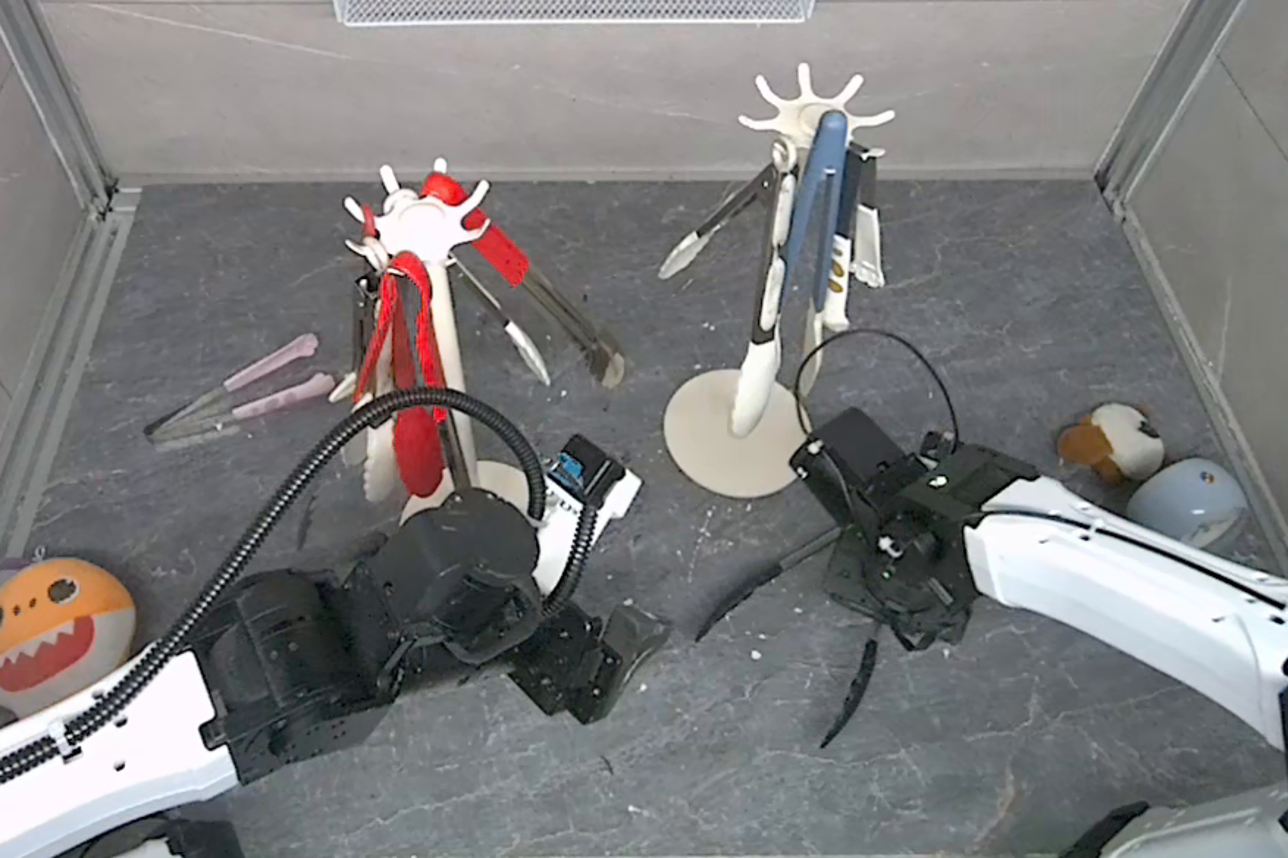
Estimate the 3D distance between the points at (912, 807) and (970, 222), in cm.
63.2
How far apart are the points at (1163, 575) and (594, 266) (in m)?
0.700
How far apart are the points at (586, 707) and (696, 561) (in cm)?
34.3
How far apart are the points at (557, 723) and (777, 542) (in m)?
0.249
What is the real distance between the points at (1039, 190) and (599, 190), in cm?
50.6
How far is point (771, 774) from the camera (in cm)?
82.6
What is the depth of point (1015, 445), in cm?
101.5
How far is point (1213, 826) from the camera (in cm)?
56.2
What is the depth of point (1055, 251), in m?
1.173
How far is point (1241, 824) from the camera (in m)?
0.539
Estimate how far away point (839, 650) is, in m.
0.892
